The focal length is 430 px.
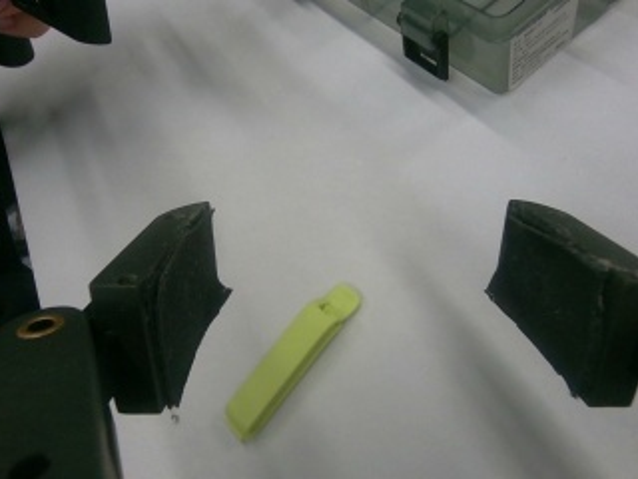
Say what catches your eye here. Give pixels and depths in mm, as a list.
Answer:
- yellow-green clip (294, 362): 156 mm

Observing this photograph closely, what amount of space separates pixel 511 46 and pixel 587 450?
0.137m

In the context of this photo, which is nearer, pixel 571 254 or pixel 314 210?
pixel 571 254

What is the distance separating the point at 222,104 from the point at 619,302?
22.5 centimetres

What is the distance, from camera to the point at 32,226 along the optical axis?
260 millimetres

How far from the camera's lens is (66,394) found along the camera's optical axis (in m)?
0.056

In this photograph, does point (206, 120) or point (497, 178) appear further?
point (206, 120)

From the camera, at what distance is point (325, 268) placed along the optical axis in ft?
0.585

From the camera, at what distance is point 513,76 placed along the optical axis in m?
0.175

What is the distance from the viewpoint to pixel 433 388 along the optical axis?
0.144 meters

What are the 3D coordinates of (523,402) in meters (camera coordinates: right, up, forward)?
(0.064, -0.050, 0.133)

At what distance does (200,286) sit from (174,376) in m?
0.020

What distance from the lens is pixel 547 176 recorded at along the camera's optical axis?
0.161m

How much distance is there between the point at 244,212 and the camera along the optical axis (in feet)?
0.680

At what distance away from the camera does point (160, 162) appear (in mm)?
245

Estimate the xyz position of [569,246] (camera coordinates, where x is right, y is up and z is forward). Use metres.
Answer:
(0.044, -0.001, 0.074)

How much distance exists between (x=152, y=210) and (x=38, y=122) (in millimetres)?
155

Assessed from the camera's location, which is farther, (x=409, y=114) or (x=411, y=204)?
(x=409, y=114)
